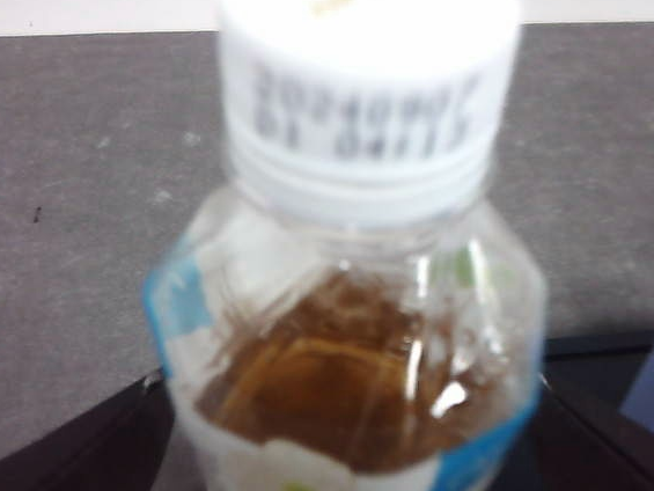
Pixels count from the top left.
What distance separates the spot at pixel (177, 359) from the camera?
24.1 centimetres
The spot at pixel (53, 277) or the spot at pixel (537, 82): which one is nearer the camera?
the spot at pixel (53, 277)
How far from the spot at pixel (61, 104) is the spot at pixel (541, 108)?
40.8 centimetres
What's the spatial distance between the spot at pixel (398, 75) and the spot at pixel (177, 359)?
21.9 centimetres
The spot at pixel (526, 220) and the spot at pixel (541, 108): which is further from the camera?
the spot at pixel (541, 108)
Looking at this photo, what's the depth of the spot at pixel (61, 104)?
44.8 centimetres
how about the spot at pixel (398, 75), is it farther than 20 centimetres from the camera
yes
